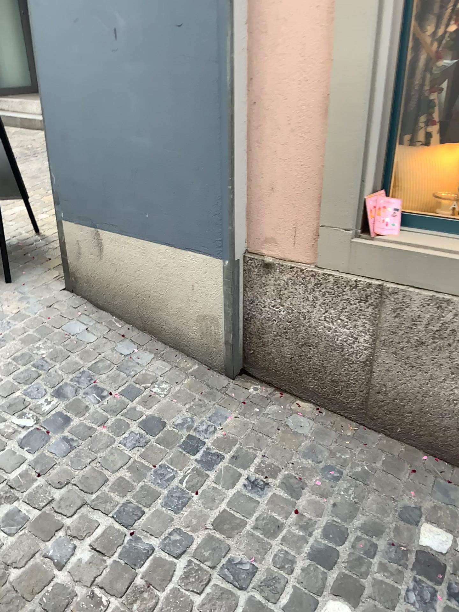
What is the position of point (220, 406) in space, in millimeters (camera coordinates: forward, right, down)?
(2246, -38, 474)

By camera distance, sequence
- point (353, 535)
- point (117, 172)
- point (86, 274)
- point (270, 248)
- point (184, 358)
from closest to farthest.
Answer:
point (353, 535) < point (270, 248) < point (117, 172) < point (184, 358) < point (86, 274)

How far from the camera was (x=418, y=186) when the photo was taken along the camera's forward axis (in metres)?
2.01

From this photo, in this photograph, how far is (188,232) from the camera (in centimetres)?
224

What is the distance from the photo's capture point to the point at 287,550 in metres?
1.65

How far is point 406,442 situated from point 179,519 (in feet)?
3.24

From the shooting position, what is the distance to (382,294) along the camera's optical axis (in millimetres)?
1938

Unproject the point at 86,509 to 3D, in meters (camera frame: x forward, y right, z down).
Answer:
(1.74, -0.49, 0.72)

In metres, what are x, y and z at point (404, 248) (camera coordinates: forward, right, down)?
(1.83, 0.63, -0.18)

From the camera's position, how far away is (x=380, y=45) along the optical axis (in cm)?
170

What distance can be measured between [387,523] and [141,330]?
1.48 meters

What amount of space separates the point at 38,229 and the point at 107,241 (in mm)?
1460

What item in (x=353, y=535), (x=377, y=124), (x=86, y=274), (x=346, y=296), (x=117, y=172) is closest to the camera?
(x=353, y=535)

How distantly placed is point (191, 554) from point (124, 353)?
3.60ft

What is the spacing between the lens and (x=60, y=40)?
2.26 metres

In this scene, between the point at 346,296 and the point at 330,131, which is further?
the point at 346,296

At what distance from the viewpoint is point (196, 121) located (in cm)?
200

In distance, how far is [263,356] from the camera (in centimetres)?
235

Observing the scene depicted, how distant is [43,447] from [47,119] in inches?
61.2

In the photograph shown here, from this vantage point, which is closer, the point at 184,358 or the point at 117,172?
the point at 117,172

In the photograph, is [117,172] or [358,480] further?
[117,172]

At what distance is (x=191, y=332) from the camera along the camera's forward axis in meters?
2.46

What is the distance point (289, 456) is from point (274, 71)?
1464 millimetres
